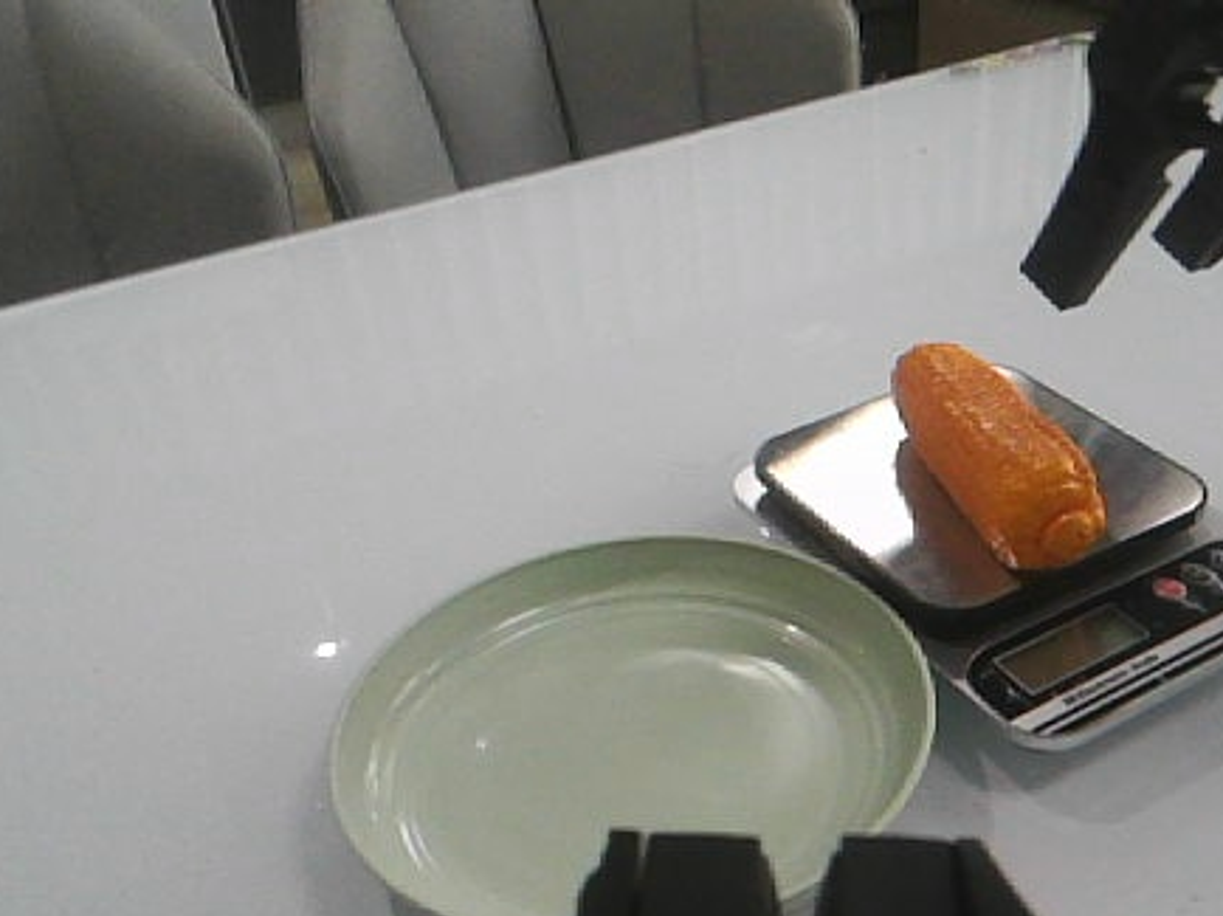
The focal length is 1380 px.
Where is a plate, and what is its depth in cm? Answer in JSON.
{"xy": [626, 683], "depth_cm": 49.8}
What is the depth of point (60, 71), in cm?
97.3
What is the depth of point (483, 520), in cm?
60.4
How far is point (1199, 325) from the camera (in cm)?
71.5
